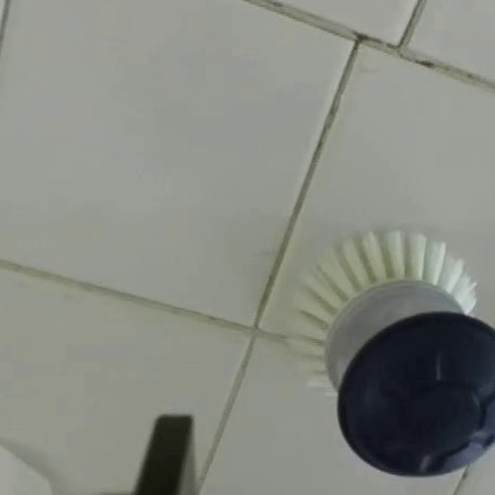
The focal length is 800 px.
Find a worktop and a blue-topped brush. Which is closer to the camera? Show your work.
Worktop: pixel (137, 123), depth ≈ 27.2 cm
Blue-topped brush: pixel (412, 361), depth ≈ 23.9 cm
Comparison: 23.9 < 27.2
Closer to the camera: blue-topped brush
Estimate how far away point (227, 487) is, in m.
0.341
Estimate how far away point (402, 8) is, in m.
0.265
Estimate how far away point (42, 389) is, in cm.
31.1
